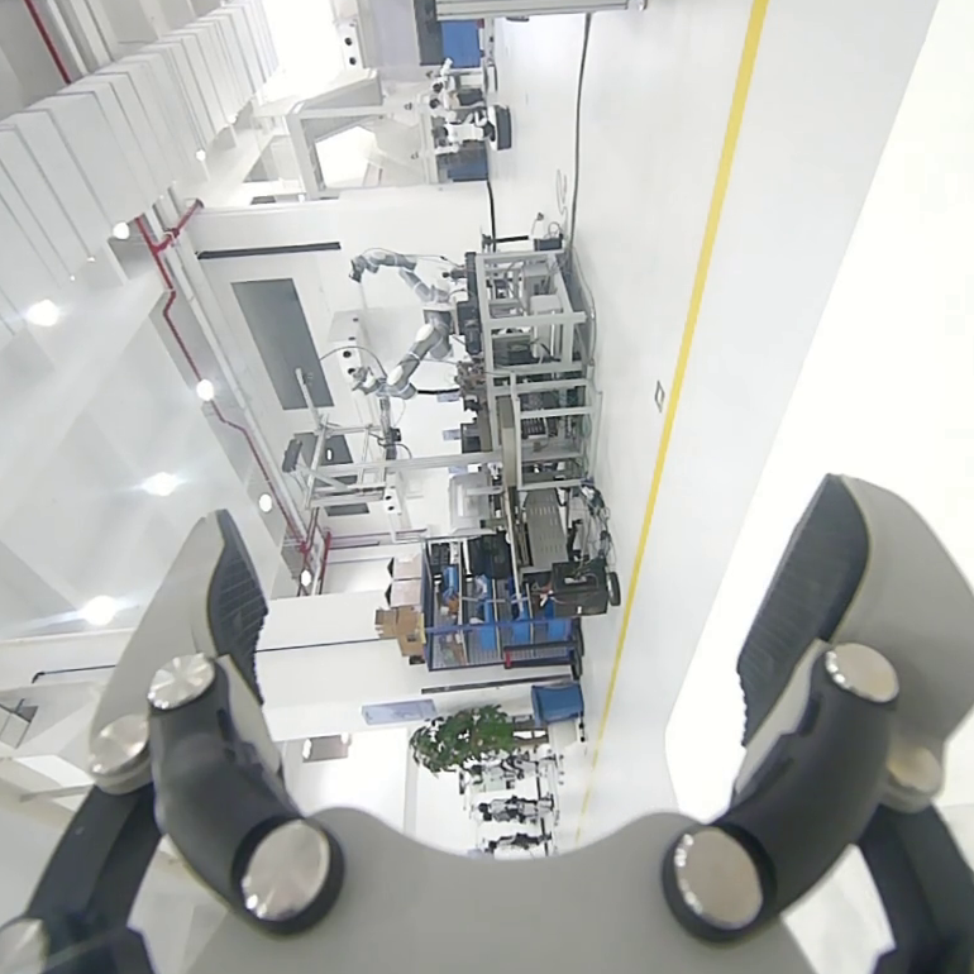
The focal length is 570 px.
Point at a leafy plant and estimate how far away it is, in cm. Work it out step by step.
Position in the image: (473, 733)
Endpoints: (413, 755), (511, 721)
Span in the image = sqrt((511 - 413)^2 + (755 - 721)^2) = 104 px
Actual span: about 105.2 cm
Distance = focal length * actual span / span in the image = 570 * 105.2 / 104 = 576.6 cm
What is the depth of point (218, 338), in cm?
633.5
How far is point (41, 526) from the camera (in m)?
4.58
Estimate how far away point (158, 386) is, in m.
5.77
